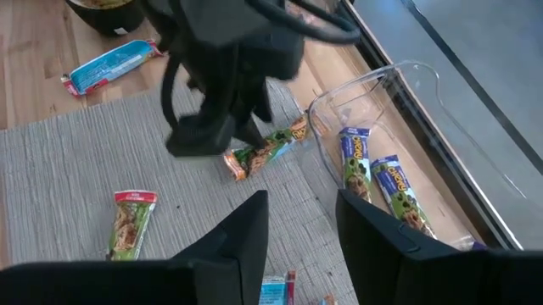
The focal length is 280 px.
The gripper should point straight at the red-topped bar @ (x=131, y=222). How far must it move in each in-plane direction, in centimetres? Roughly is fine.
left 16 centimeters; down 11 centimeters
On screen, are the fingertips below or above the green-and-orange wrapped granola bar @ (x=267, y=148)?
below
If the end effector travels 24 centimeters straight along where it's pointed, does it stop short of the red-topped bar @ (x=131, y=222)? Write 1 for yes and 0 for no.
0
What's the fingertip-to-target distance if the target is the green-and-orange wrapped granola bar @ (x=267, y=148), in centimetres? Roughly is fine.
24 centimeters
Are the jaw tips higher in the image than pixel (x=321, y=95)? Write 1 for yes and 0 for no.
0
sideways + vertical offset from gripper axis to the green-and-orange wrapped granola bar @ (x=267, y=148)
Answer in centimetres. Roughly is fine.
left 2 centimeters; down 6 centimeters
